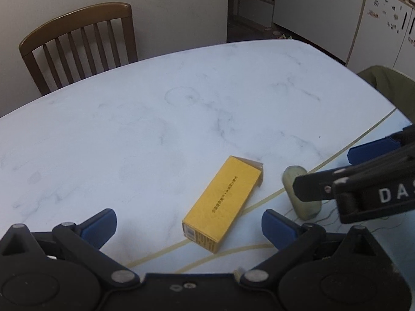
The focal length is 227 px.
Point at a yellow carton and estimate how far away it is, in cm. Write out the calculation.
Position in the image: (221, 203)
Edges: (205, 188), (241, 212)
Apparent size = √((241 − 205)² + (212 − 188)²) = 43 px
Physical size ≈ 3.2 cm
Distance from the camera = focal length × physical size / apparent size = 227 × 3.2 / 43 = 16.9 cm
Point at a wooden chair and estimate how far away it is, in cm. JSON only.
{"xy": [76, 19], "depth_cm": 63.2}
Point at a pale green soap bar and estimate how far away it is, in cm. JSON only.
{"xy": [304, 209], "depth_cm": 17.0}
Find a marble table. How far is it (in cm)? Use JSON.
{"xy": [141, 121], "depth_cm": 25.8}
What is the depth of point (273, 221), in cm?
12.6
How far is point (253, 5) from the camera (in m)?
2.129
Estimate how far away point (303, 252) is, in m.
0.070
